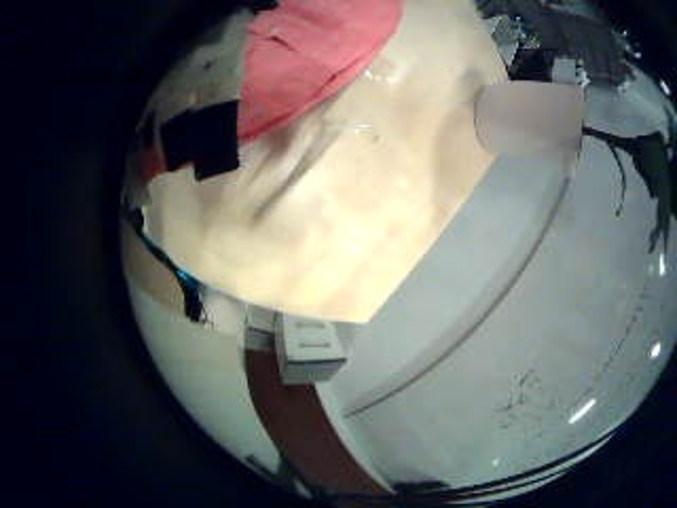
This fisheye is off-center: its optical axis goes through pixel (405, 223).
Say the depth of point column 441, row 269. Reply in plain English. -> Roughly 0.812 m from the viewpoint.
How far off is point column 519, row 265 from whoever took this picture? Reply in plain English. -> The depth is 0.599 m.
Depth estimate for point column 510, row 267, please. Reply in plain English. -> It's 0.619 m away.
Find the depth of point column 426, row 263. Reply in plain English. -> That's 0.877 m.
Which of point column 453, row 299 and point column 271, row 265 is at the front, depth-wise? Reply in plain English. -> Pretty sure it's point column 271, row 265.
Say the depth of point column 525, row 219. Reply in plain English. -> Approximately 0.654 m.
